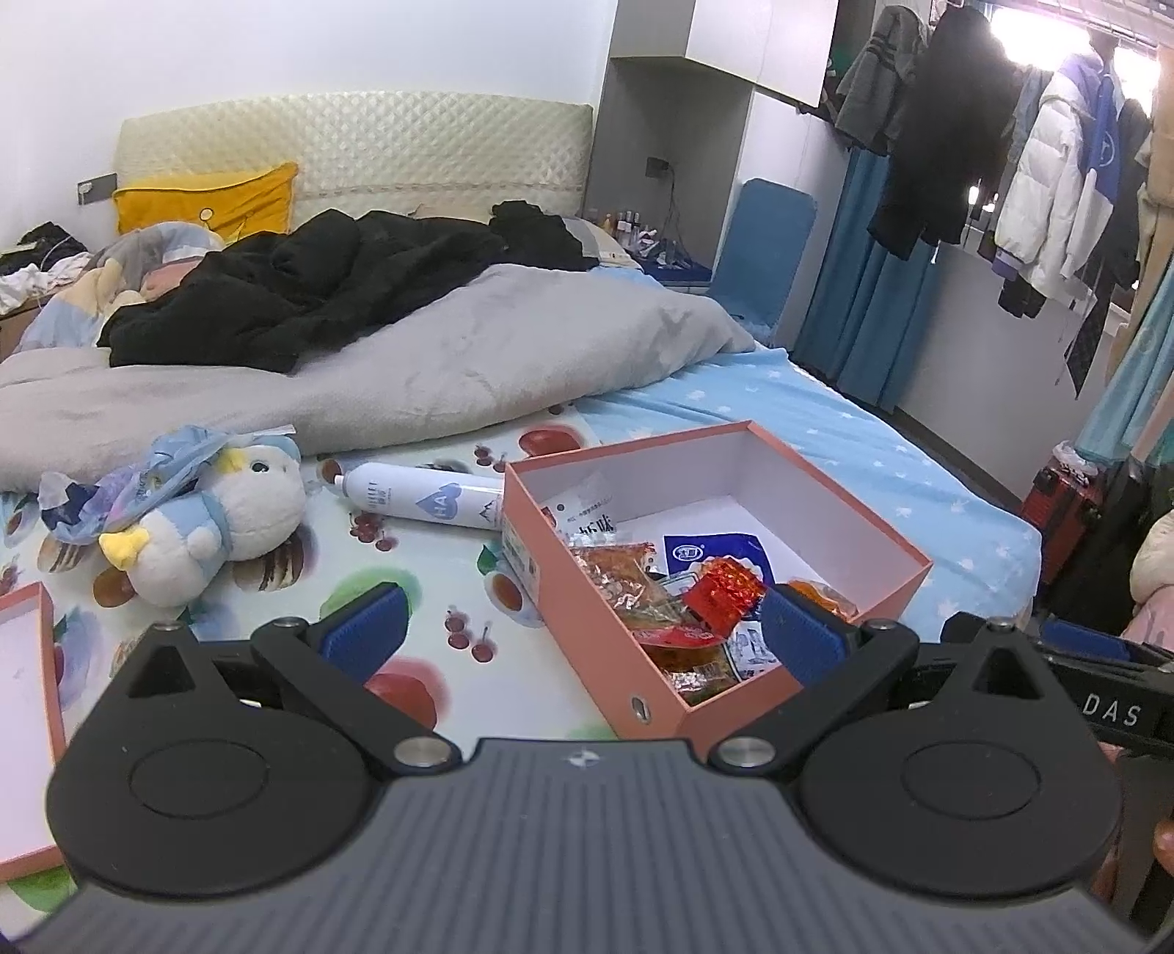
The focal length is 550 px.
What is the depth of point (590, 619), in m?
0.425
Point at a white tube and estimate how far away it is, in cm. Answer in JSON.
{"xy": [425, 495], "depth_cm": 58.5}
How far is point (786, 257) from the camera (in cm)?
179.3
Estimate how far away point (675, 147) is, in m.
2.067
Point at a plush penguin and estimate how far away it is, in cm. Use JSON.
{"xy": [220, 514], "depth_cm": 44.9}
